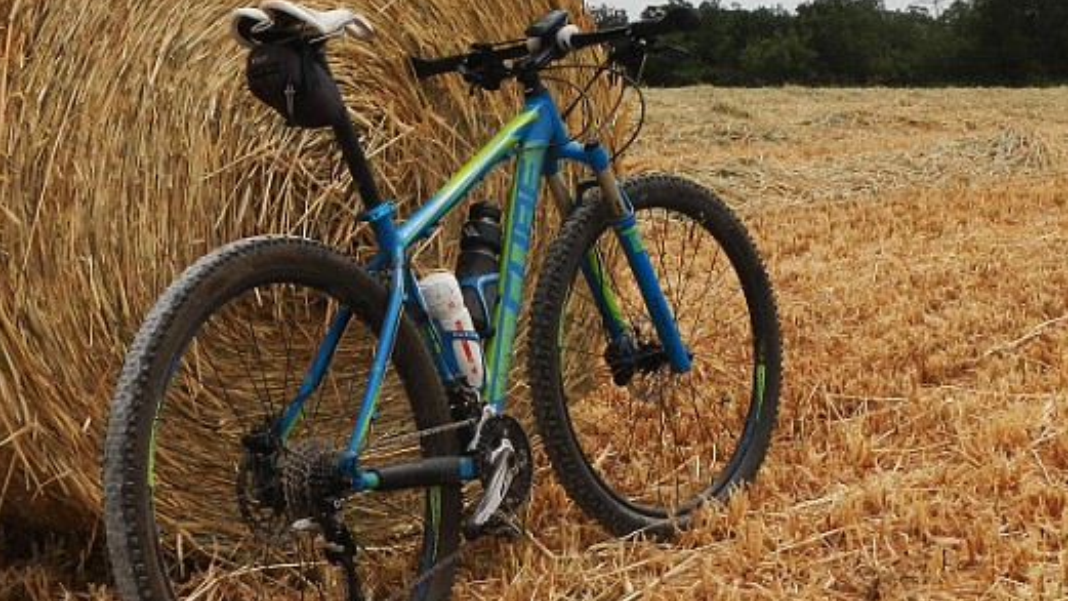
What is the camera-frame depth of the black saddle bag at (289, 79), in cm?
263.9
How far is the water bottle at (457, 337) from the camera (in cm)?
295.3
